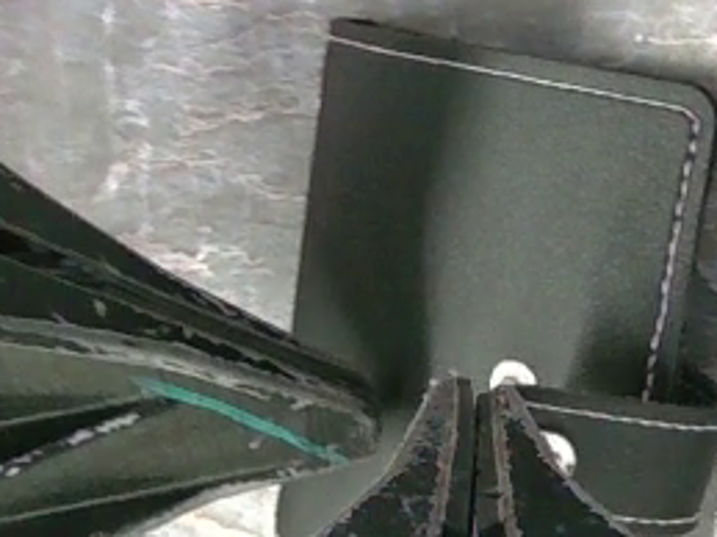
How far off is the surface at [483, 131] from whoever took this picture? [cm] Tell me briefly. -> Around 16.9 centimetres.
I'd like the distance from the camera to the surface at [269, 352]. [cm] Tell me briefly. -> I'd say 17.3 centimetres.
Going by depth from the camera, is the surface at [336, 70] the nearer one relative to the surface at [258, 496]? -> Yes
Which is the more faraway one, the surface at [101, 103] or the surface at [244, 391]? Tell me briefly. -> That's the surface at [101, 103].
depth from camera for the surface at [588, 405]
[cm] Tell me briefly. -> Somewhere near 15.5 centimetres.
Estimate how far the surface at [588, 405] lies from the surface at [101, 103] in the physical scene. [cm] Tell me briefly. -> 14.8 centimetres or so.
